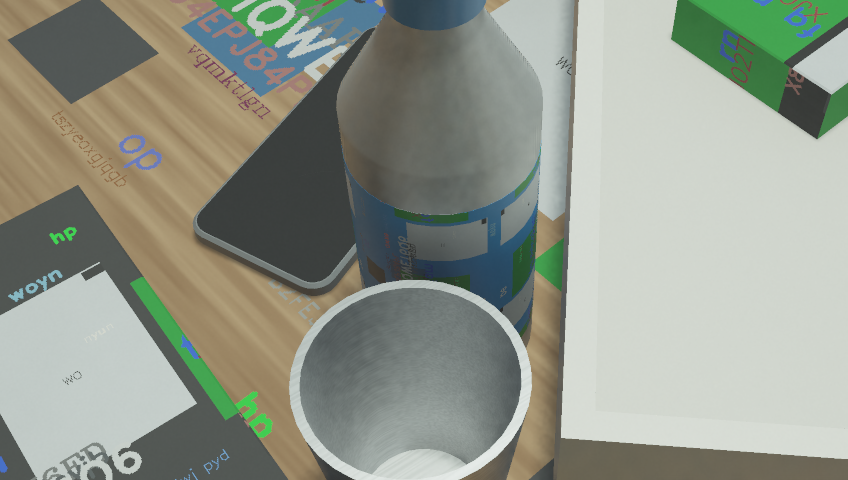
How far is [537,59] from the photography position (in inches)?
21.88

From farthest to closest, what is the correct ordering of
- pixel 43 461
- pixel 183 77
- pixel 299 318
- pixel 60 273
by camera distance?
pixel 183 77
pixel 299 318
pixel 60 273
pixel 43 461

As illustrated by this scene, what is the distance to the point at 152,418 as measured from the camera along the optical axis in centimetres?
36.7

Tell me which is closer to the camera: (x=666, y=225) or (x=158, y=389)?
(x=158, y=389)

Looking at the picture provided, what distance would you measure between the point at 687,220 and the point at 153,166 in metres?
0.233

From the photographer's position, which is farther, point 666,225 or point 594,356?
point 666,225

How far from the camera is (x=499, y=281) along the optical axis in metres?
0.399

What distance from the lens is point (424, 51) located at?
33.4 cm

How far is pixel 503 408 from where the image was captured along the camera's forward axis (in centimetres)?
37.6

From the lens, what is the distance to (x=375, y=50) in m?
0.346

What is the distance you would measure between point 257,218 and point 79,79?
134 mm

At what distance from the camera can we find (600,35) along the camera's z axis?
455 mm

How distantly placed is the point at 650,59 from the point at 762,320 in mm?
148

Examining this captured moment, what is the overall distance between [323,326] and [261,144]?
0.582ft

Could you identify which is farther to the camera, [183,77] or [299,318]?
[183,77]

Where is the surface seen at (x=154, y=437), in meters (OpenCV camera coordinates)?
(-0.083, 0.061, 0.363)

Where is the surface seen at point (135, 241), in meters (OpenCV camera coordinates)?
(-0.122, 0.001, 0.499)

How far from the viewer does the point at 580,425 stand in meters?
0.352

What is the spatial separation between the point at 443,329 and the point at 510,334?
0.102ft

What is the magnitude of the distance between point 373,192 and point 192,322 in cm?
13.9

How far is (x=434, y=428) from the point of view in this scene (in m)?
0.419

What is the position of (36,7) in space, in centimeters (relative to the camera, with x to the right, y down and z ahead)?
(-19.5, -11.7, 59.4)

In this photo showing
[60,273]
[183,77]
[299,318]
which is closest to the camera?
[60,273]
